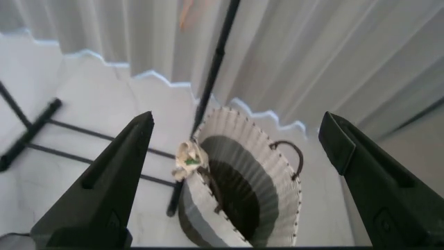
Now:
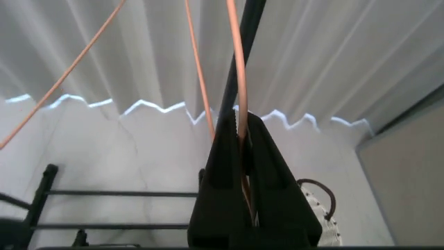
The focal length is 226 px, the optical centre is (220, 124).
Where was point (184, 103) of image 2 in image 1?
[190, 83]
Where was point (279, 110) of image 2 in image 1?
[274, 111]
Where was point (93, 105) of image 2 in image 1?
[109, 64]
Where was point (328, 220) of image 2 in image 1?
[293, 180]
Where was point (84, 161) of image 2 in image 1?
[88, 106]
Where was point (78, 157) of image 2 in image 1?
[83, 101]
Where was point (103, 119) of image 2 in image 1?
[114, 77]
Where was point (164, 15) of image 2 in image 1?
out of view
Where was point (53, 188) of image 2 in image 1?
[53, 118]
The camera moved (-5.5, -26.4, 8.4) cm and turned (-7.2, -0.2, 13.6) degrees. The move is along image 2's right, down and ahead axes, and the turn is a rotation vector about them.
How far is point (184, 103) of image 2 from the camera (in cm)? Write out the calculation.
In image 1: (190, 83)
Lens distortion: small
Corrected for the turn = (190, 83) rotated by (7.2, 0.2, -13.6) degrees = (177, 62)
Disparity in y = 62 − 103 = -41 px
Pixels from centre = 62 − 124 = -62 px
Depth = (focal length × move down − pixels from centre × move ahead) / disparity = (226 × (-26.4) − (-62) × 8.4) / (-41) = (-5966.4 − (-520.8)) / (-41) = -5445.6 / (-41) = 132.8 cm
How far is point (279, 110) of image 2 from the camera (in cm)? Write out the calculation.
In image 1: (274, 111)
Lens distortion: small
Corrected for the turn = (274, 111) rotated by (7.2, 0.2, -13.6) degrees = (268, 70)
Disparity in y = 70 − 110 = -40 px
Pixels from centre = 70 − 124 = -54 px
Depth = (focal length × move down − pixels from centre × move ahead) / disparity = (226 × (-26.4) − (-54) × 8.4) / (-40) = (-5966.4 − (-453.6)) / (-40) = -5512.8 / (-40) = 137.8 cm
